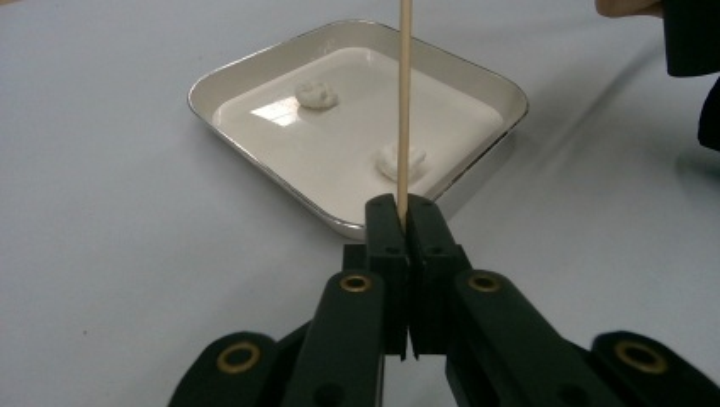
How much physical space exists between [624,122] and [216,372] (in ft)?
0.885

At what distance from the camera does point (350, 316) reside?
61 mm

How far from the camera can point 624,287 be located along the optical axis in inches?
6.06

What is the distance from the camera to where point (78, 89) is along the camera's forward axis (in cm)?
22.9

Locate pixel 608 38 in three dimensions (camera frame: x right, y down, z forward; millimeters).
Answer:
(212, -142, 312)

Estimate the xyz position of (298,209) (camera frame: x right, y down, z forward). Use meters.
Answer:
(-0.029, 0.003, 0.174)

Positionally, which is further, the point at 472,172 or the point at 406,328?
the point at 472,172

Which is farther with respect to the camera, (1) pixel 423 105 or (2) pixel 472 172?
(1) pixel 423 105

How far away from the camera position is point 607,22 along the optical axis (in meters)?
0.333

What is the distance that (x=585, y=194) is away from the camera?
0.189 metres

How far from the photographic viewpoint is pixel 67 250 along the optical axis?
6.04 inches

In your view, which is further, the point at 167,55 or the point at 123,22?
the point at 123,22

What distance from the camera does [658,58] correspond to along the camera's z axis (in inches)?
11.42

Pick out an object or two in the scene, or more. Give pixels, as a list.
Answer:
- skewer (405,94)

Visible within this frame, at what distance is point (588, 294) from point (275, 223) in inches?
5.38

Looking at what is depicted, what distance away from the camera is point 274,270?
152 millimetres

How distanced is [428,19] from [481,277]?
1.012ft

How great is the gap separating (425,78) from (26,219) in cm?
23.1
